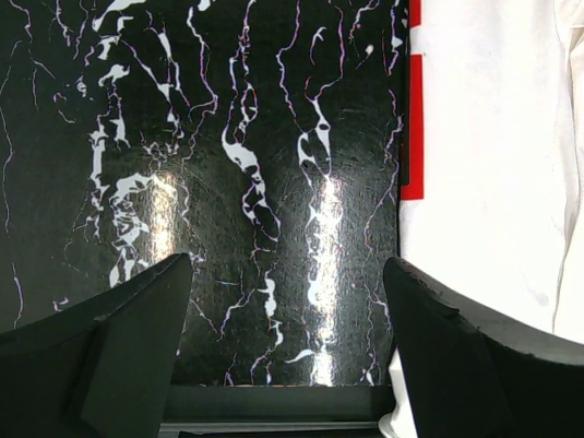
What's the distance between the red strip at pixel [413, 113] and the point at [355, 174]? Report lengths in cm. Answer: 6.0 cm
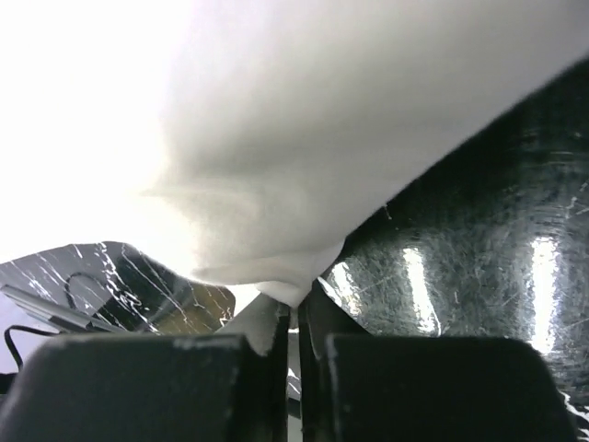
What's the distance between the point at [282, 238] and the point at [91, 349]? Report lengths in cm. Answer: 8.7 cm
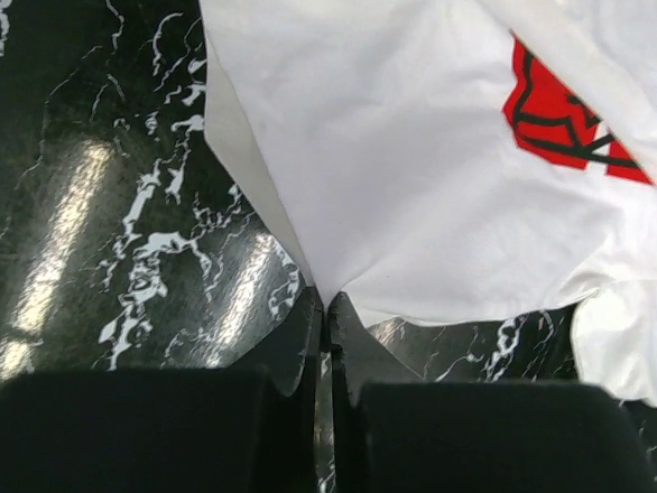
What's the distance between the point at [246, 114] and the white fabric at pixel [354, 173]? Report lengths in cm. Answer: 7.7 cm
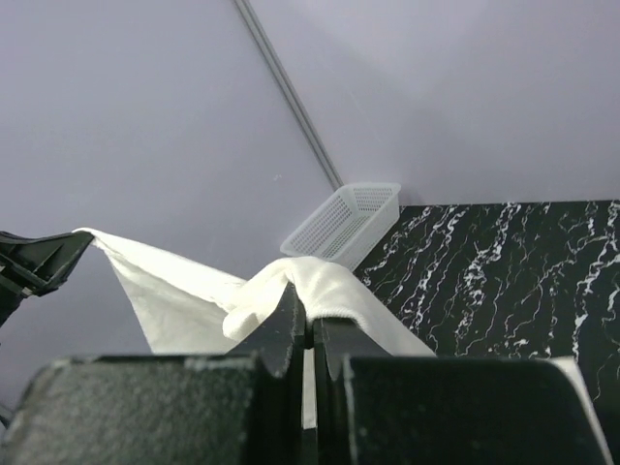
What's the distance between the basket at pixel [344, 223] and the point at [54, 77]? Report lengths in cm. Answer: 86.4 cm
